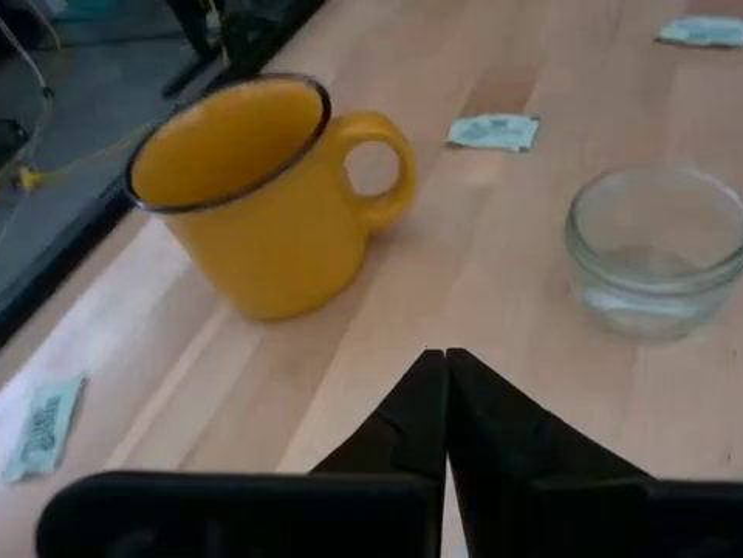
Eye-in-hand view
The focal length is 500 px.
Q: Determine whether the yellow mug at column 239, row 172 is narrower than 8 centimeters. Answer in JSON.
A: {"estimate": false}
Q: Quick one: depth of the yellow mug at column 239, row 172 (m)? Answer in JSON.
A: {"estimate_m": 0.306}
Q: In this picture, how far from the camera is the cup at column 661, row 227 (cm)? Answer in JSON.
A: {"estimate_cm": 23.8}
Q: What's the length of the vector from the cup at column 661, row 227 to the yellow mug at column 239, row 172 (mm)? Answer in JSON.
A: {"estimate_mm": 235}
